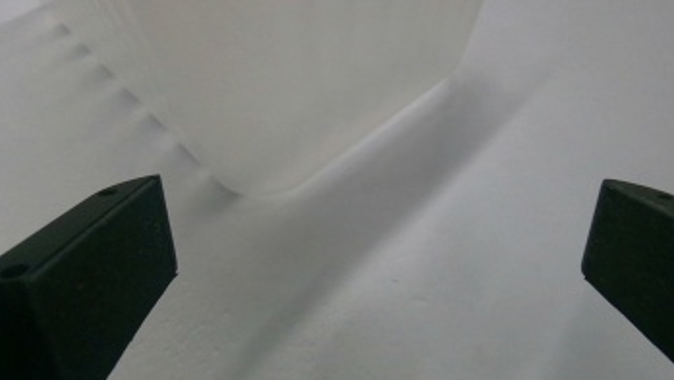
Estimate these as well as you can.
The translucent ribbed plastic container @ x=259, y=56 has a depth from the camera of 4 in.
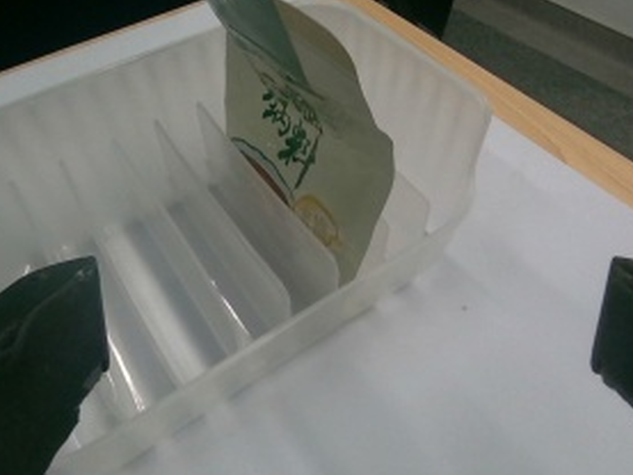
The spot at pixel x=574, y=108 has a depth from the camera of 54 in.
